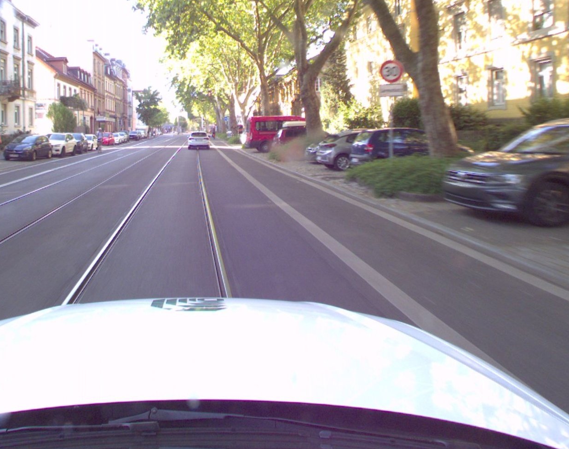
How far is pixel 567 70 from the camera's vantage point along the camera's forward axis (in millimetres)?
22524

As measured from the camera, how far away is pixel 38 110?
38.1 metres

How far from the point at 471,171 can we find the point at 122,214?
20.0ft

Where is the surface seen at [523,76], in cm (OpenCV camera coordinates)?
(1180, -767, 2502)

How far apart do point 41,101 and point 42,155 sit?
2558 centimetres

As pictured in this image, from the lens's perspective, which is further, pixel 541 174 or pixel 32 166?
pixel 32 166

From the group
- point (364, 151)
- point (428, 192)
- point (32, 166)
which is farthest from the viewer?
point (32, 166)

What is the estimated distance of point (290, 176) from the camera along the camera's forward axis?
15.6 meters

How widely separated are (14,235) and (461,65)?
2938 centimetres

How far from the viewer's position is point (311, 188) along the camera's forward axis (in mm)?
12600

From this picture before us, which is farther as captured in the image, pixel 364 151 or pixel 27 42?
pixel 27 42

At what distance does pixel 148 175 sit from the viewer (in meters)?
14.4

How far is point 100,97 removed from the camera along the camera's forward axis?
229 feet

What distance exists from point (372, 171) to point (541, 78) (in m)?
17.2

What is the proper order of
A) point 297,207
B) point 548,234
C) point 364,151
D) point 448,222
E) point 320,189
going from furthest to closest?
1. point 364,151
2. point 320,189
3. point 297,207
4. point 448,222
5. point 548,234

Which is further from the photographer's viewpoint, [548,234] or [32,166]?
[32,166]

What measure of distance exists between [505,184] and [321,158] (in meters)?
9.92

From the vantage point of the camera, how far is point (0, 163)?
19.8 meters

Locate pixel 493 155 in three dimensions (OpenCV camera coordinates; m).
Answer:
(3.53, -1.29, 8.80)

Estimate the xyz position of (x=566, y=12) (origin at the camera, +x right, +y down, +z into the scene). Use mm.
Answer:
(12387, -9595, 22006)

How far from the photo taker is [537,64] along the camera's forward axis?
24.3m

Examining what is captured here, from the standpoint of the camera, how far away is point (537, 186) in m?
8.08

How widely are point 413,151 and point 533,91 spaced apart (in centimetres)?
1322
